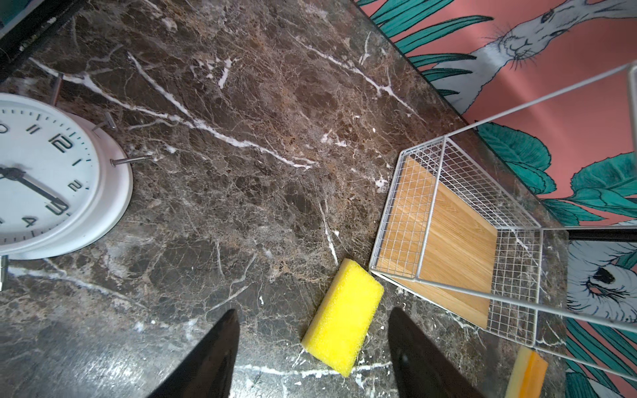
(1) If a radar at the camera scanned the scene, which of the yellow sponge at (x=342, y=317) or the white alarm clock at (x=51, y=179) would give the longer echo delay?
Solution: The yellow sponge.
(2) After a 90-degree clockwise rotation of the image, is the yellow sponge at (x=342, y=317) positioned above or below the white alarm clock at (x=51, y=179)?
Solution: Below.
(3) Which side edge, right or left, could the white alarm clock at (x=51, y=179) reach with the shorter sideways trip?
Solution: Left.
